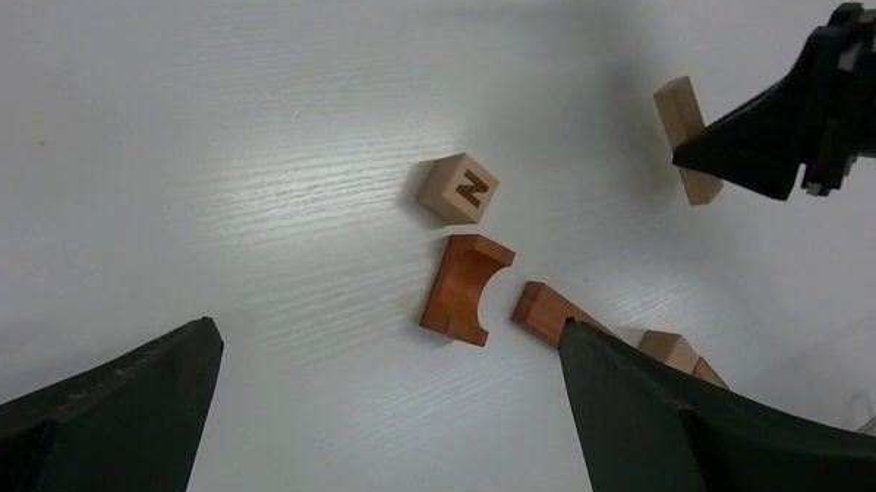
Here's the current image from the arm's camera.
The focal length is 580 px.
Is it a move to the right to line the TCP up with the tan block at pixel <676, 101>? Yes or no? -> Yes.
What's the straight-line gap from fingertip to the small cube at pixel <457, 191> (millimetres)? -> 184
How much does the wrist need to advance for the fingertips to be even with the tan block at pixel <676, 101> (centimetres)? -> 26.7
